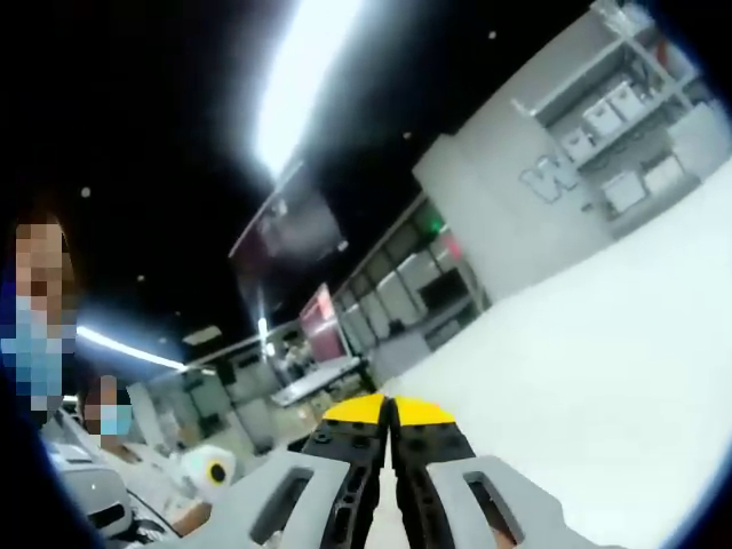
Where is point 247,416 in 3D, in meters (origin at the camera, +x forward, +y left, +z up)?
(2.990, 2.141, -2.106)

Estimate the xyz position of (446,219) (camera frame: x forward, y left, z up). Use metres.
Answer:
(2.952, -0.816, 0.831)

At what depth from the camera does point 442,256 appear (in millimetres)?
3857

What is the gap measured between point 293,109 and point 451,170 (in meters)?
2.033

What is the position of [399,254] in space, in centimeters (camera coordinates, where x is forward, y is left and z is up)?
(451.4, -31.9, 55.3)

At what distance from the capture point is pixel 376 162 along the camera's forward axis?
284.6 centimetres

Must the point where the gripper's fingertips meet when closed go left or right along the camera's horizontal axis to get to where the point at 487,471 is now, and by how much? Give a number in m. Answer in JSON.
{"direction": "right", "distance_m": 0.017}

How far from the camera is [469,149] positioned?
2.543 meters

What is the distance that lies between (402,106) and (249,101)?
1.589 metres

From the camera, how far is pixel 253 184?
2.094 metres

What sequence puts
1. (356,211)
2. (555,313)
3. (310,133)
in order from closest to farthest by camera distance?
1. (555,313)
2. (310,133)
3. (356,211)

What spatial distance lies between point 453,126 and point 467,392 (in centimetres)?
321.7

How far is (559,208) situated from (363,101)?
7.517 ft

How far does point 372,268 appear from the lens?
5.122 m

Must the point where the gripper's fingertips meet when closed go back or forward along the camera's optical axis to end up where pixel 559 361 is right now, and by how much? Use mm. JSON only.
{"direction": "forward", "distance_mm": 154}

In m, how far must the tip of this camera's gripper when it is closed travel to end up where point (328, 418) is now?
0.056

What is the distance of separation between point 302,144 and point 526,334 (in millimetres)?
2458

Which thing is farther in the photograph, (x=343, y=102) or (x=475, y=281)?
(x=475, y=281)

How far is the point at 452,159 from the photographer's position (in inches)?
102.51

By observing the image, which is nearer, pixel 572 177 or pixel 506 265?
pixel 572 177

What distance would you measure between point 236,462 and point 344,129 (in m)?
2.663

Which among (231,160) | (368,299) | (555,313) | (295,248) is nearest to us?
(555,313)

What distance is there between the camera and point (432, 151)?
275.5 centimetres

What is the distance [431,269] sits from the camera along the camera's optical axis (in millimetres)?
4076

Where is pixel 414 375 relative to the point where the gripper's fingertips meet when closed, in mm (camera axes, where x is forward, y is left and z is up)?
(579, -87, -227)

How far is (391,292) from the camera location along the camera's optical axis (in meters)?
4.889

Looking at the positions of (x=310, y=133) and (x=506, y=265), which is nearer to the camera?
(x=310, y=133)
